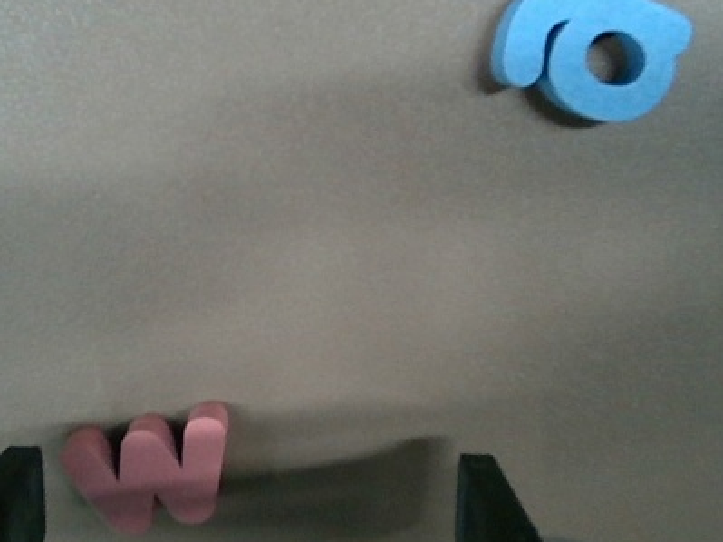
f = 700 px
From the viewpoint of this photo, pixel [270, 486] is 16.0cm away.
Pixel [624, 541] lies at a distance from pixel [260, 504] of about 8.5cm.
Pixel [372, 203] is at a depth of 14.4cm.
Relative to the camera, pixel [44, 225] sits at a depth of 13.8cm.
